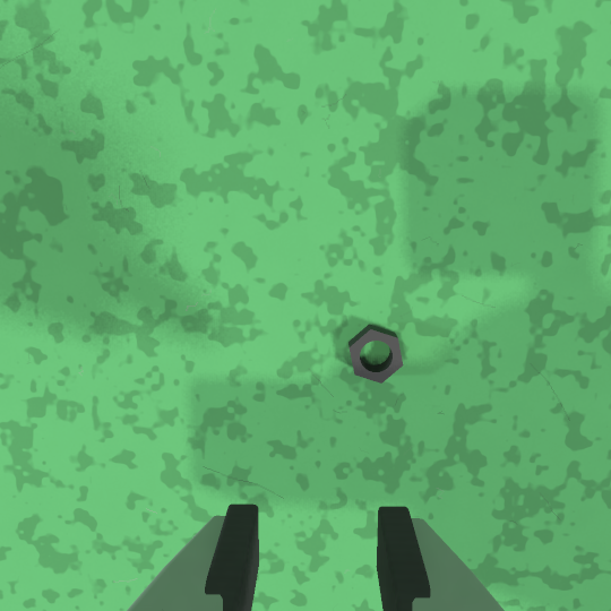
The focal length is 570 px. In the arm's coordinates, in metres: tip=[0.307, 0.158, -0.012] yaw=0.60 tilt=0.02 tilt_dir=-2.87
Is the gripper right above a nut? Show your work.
Nut: pixel (379, 369)
Going straight down, the gripper lands at: (322, 401)
Gap right in the image ~ 0.015 m
Gap up in the image ~ 0.011 m
Image right, in the arm's axes = (cos(yaw), sin(yaw)) = (cos(0.60), sin(0.60)) = (0.825, 0.565)
Image up, in the arm's axes = (-sin(yaw), cos(yaw)) = (-0.565, 0.825)
Move = gap right * image right + gap up * image up = 0.015 * (0.825, 0.565) + 0.011 * (-0.565, 0.825) = (0.006, 0.018) m
Goal = tip + move = (0.307, 0.158) + (0.006, 0.018) = (0.313, 0.176) m
Distance to move = sqrt(0.006**2 + 0.018**2) = 0.019 m
Lined up (within 0.02 m)? 0.019 < 0.02, so yes
